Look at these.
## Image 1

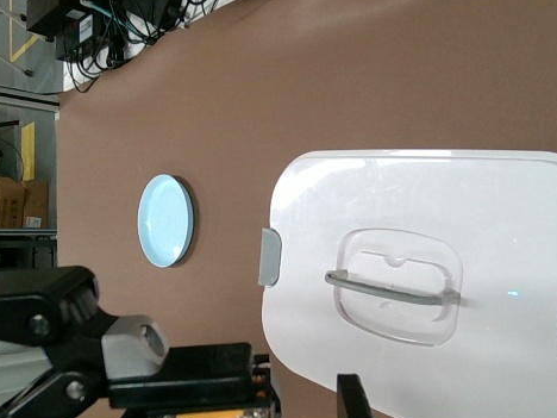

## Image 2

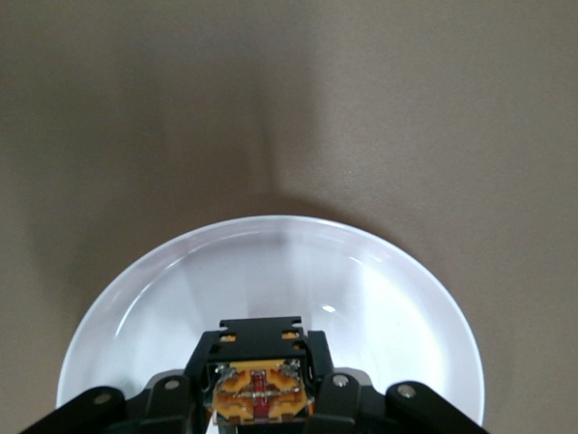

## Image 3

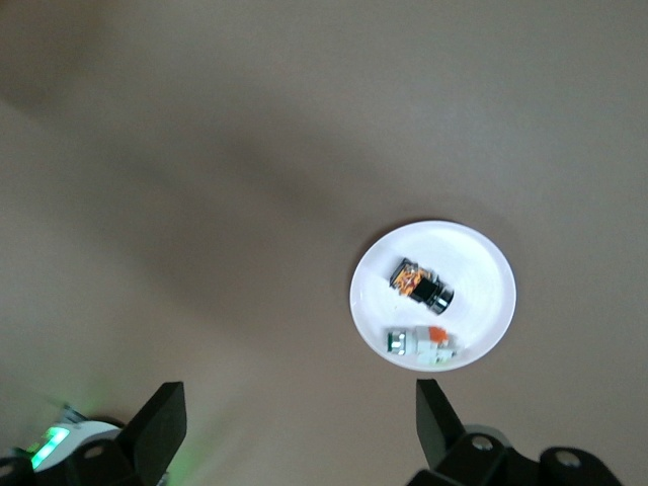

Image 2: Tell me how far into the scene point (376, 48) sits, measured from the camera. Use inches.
6.0 inches
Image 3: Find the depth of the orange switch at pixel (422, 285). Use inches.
16.8 inches
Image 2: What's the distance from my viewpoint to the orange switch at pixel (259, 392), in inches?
4.7 inches
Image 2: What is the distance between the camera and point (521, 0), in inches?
5.9 inches
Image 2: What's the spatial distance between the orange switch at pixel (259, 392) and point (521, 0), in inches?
7.1 inches
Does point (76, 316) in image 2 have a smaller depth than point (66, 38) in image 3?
Yes
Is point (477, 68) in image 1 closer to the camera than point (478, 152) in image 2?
No
